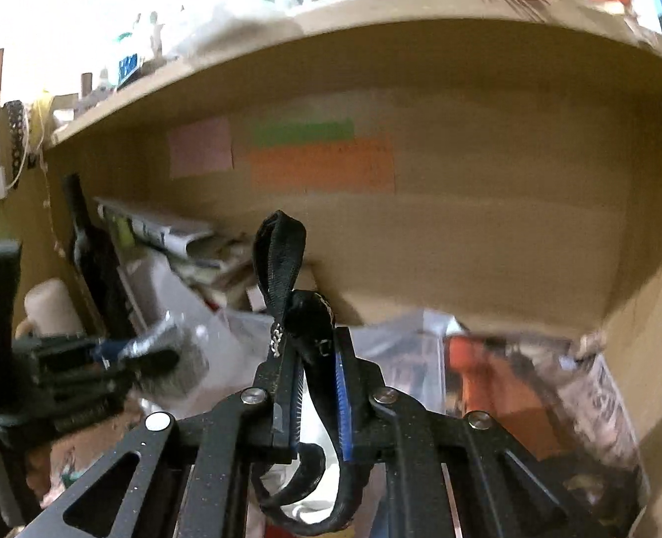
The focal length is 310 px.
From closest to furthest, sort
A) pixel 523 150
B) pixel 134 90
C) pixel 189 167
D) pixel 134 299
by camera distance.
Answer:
1. pixel 134 90
2. pixel 523 150
3. pixel 134 299
4. pixel 189 167

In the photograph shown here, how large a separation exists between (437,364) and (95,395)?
0.277 m

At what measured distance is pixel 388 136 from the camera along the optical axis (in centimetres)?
32.9

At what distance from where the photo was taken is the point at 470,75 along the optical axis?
225 millimetres

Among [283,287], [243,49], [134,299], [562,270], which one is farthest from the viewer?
[134,299]

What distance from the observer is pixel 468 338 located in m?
0.396

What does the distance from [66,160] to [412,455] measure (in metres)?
0.550

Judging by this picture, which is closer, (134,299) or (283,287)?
(283,287)

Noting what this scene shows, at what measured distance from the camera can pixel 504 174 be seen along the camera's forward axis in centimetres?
29.4

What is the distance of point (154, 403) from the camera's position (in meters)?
0.188

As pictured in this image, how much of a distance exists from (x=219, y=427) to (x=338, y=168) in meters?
0.348

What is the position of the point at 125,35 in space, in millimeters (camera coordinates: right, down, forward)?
(-288, -334, 263)

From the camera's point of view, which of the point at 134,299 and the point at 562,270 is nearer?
the point at 562,270

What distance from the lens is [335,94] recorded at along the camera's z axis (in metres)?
0.326

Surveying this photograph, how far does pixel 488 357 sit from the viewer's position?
1.205ft

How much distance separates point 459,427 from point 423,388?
0.919 ft

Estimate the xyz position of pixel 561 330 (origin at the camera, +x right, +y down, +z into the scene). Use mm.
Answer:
(322, 88, 331)

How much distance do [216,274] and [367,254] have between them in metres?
0.198

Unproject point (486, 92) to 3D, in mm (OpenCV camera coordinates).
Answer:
(172, -189, 261)

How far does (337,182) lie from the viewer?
379mm

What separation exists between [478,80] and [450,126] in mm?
66

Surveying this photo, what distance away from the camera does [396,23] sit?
0.108m
